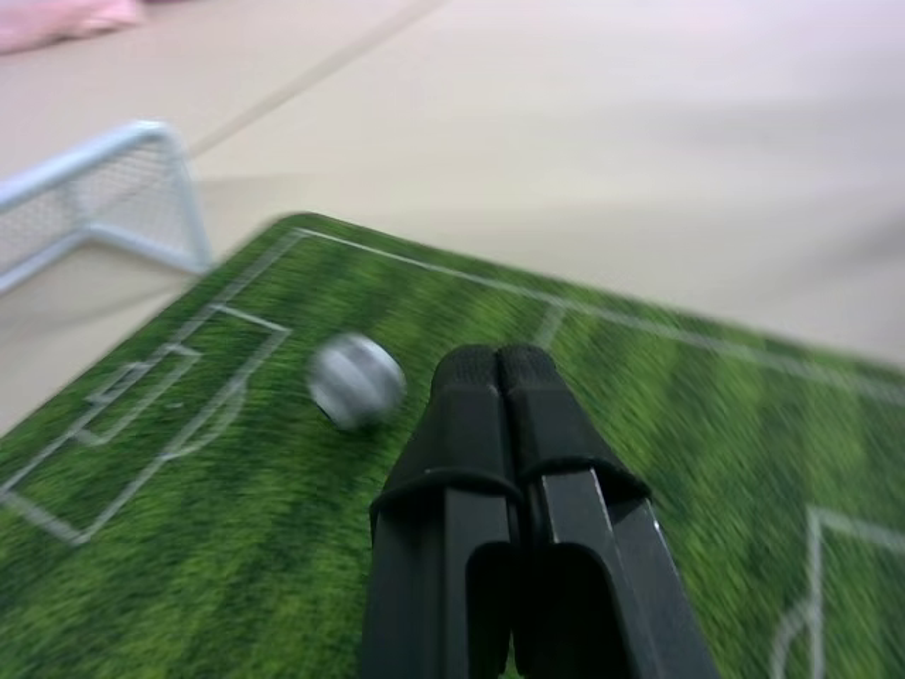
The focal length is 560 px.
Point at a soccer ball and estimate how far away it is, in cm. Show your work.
Location: (357, 382)
Edges: (323, 411), (386, 353)
Size in the image = √((386 − 323)² + (411 − 353)²) = 86 px
Actual size ≈ 2.3 cm
Depth = focal length × actual size / size in the image = 560 × 2.3 / 86 = 15.0 cm
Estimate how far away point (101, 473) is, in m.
0.146
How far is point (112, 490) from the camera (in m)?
0.142
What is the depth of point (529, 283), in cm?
19.8
